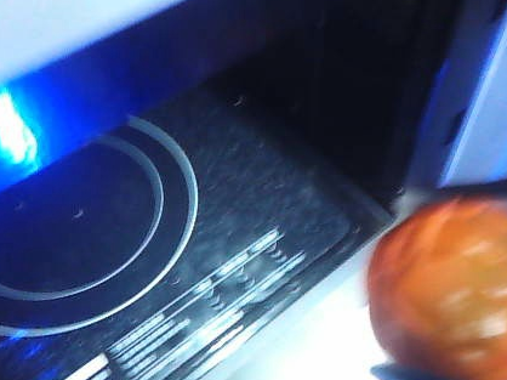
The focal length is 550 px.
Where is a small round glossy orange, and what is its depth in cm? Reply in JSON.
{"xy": [474, 304], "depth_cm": 18.1}
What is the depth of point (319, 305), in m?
0.33
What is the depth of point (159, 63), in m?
0.12
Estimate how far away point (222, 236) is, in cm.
33.6
